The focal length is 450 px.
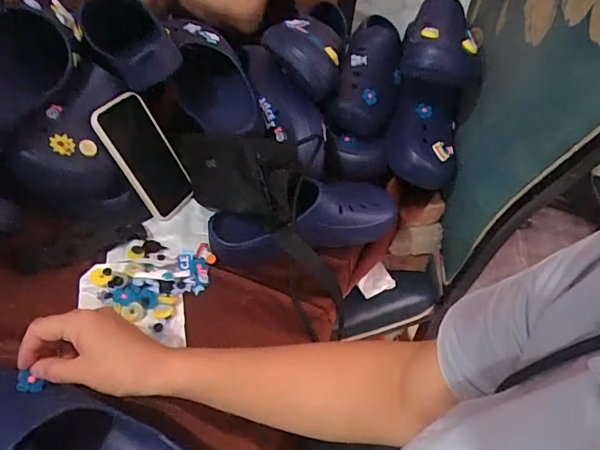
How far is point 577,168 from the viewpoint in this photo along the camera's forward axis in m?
0.522

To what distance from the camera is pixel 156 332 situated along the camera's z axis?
19.82 inches

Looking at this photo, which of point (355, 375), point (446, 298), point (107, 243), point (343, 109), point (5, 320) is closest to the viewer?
point (355, 375)

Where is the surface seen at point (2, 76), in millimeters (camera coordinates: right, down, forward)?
(-332, -165, 503)

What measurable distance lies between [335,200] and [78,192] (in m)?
0.330

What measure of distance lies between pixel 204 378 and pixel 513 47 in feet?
1.856

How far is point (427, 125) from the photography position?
70.7cm

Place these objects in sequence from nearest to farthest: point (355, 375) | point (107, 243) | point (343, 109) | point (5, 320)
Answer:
point (355, 375) < point (5, 320) < point (107, 243) < point (343, 109)

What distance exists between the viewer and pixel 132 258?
1.886ft

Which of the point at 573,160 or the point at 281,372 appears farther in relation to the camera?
the point at 573,160

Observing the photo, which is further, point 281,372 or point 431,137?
point 431,137

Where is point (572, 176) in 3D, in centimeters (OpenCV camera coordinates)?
(32.2, -5.8, 53.3)

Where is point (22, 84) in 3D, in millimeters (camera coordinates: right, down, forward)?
(-320, -162, 520)

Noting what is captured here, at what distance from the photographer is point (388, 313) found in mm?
791

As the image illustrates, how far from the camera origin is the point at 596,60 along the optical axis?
1.562 ft

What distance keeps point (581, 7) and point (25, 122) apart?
0.636 metres

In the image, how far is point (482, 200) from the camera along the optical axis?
67.1cm

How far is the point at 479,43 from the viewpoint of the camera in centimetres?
68.2

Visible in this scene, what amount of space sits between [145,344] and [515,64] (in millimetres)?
564

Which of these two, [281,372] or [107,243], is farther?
[107,243]

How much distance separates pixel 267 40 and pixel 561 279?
515mm

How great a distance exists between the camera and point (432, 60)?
24.93 inches

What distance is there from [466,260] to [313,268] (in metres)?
0.287
